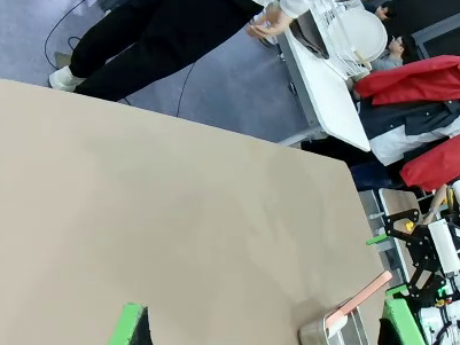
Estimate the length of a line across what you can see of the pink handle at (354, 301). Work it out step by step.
True span ≈ 13.8 cm
Edge pixels: (326, 325), (390, 273)
Apparent span = √((390 - 326)² + (325 - 273)²) = 82 px
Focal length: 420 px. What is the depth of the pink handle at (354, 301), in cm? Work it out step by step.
Depth = focal length × true span / apparent span = 420 × 13.8 / 82 = 70.7 cm
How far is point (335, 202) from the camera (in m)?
1.046
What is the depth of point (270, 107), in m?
3.057
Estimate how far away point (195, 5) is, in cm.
102.7
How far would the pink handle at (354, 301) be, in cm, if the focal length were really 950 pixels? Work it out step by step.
Depth = focal length × true span / apparent span = 950 × 13.8 / 82 = 159.9 cm
